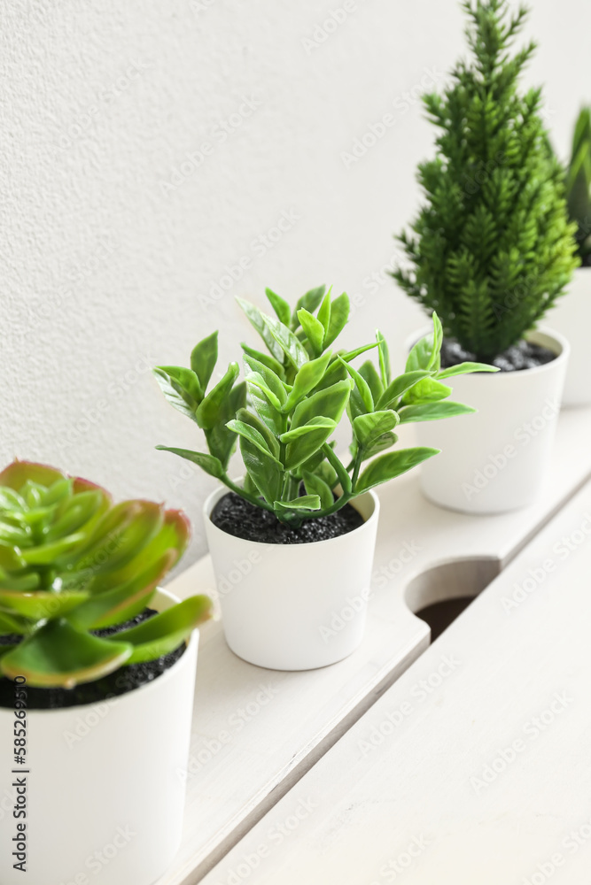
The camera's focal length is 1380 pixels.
Input: What distance is the white ceramic pot @ (497, 435) from the camera at?
a: 0.58 meters
b: 0.37 meters
c: 0.24 meters
Output: a
Input: I'm wondering how far the white ceramic pot @ (497, 435) is from the green leaf @ (122, 597).
a: 0.58 meters
b: 0.37 meters
c: 0.23 meters
Output: c
Input: Need to know how long the black gravel soil @ (275, 529) is before moving on.
a: 0.03 meters
b: 0.05 meters
Output: b
Input: How long is the pot rim @ (308, 542) physically?
a: 0.02 meters
b: 0.03 meters
c: 0.01 meters
d: 0.06 meters
Output: d
